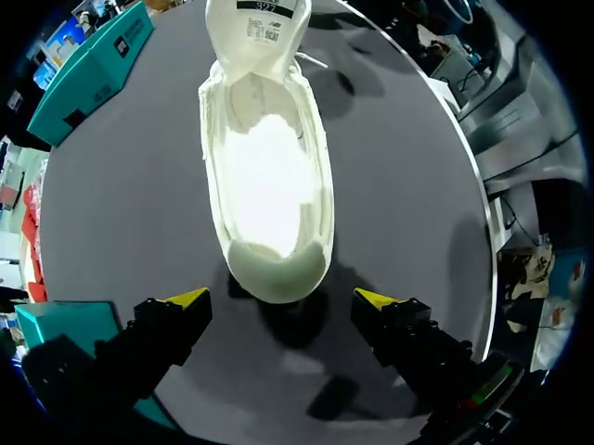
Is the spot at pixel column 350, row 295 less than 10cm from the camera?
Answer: No.
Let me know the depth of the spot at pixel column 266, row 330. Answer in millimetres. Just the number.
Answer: 181
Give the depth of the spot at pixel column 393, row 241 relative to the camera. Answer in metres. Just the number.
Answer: 0.201
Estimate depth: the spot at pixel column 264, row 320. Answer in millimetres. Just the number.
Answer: 183
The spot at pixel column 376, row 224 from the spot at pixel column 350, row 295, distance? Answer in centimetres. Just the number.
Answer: 8.1
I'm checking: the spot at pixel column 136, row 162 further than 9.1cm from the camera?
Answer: Yes.
